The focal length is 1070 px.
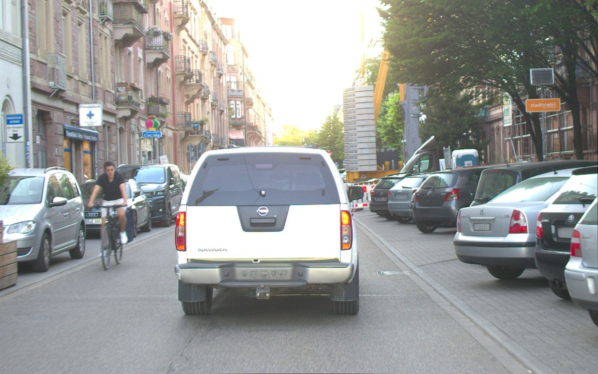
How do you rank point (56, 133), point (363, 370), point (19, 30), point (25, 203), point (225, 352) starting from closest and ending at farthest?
point (363, 370), point (225, 352), point (25, 203), point (19, 30), point (56, 133)

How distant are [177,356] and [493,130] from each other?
6157 centimetres

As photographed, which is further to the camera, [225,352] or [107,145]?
[107,145]

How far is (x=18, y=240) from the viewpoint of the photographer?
1432 centimetres

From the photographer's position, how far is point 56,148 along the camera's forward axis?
3396 centimetres

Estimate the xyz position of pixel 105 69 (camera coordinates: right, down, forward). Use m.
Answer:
(-7.40, -4.35, 41.21)

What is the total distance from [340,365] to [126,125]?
3788cm

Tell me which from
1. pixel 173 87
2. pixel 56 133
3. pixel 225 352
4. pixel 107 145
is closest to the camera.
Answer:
pixel 225 352

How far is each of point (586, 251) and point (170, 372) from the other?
11.7 feet

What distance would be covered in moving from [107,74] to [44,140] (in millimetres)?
10507

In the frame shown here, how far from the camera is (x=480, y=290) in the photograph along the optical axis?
13.5 m

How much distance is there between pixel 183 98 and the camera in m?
66.6

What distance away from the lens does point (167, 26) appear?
55408 mm

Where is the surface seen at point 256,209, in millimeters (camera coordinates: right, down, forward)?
(-379, 251, 10082)

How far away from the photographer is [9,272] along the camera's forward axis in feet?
45.4

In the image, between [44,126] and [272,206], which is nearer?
[272,206]

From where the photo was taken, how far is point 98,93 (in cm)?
4036

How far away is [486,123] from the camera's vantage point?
2670 inches

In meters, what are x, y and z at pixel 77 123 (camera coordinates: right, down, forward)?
(-7.36, -1.97, 35.69)

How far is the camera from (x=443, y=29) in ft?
103

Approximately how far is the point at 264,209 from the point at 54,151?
24778 mm

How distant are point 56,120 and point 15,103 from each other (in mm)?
4260

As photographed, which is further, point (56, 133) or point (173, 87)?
point (173, 87)
